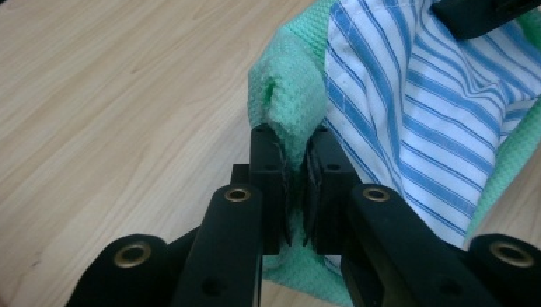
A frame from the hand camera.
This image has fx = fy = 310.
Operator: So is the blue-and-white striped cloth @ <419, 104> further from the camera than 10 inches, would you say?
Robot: No.
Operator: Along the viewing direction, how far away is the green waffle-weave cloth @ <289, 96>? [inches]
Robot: 3.7
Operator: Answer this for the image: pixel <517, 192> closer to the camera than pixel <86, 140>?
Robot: Yes.
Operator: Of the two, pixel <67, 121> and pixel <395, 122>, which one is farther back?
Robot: pixel <67, 121>
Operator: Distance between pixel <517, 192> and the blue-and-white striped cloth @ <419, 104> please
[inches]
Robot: 5.2
